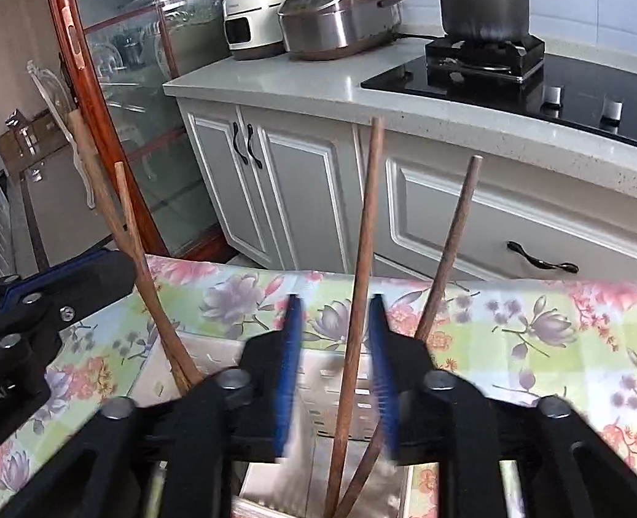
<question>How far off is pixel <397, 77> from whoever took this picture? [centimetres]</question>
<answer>66.0</answer>
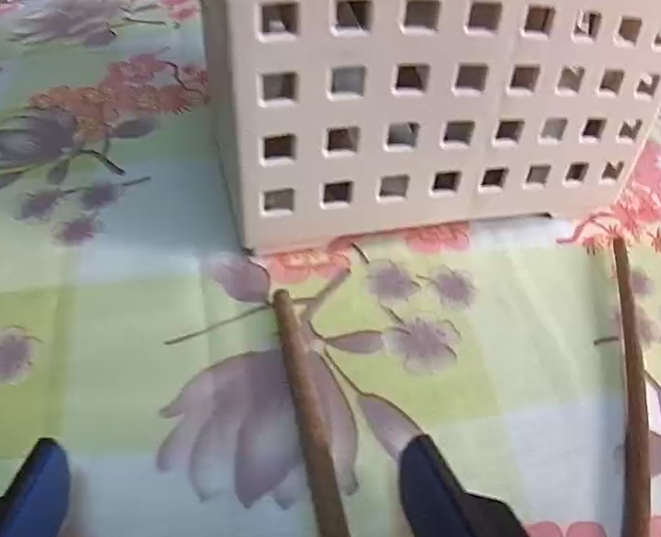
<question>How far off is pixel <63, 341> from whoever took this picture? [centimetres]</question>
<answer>14.9</answer>
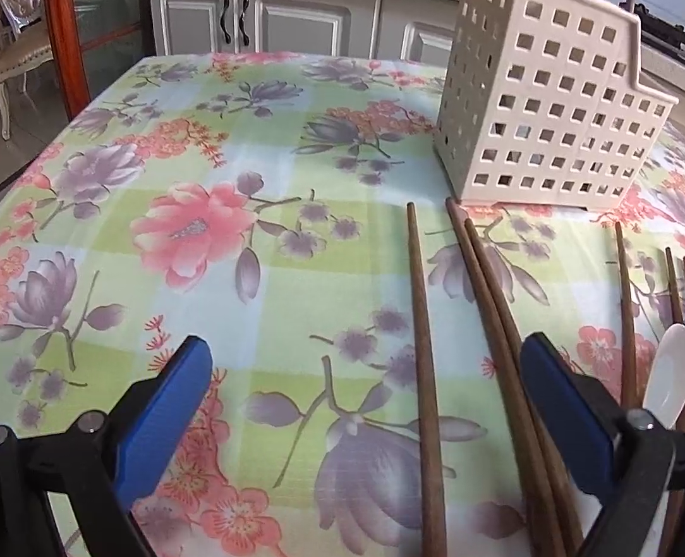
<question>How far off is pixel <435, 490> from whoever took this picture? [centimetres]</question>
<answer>13.3</answer>
